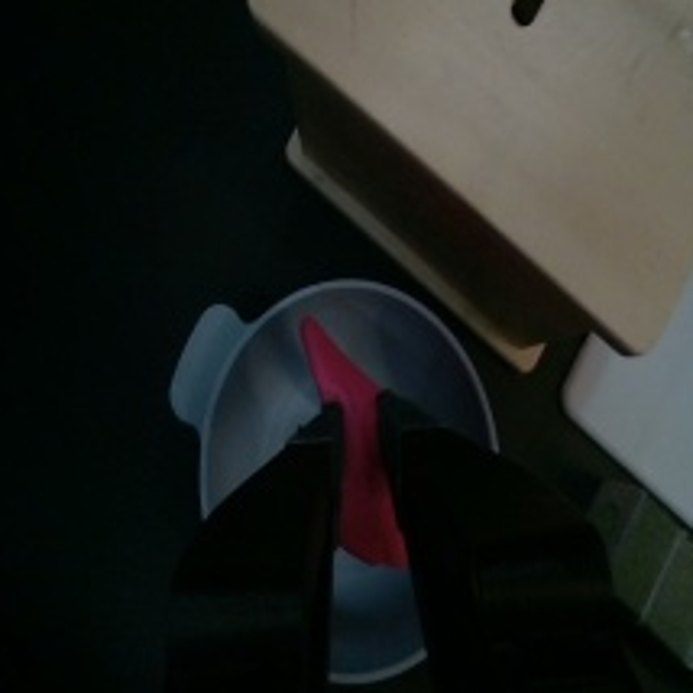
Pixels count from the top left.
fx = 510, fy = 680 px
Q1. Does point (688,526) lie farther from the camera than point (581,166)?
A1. yes

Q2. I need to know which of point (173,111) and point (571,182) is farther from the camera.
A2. I'd go with point (173,111).

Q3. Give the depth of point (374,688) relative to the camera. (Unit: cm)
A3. About 25.6 cm from the camera.

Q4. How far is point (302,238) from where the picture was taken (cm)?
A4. 27.1 cm from the camera.

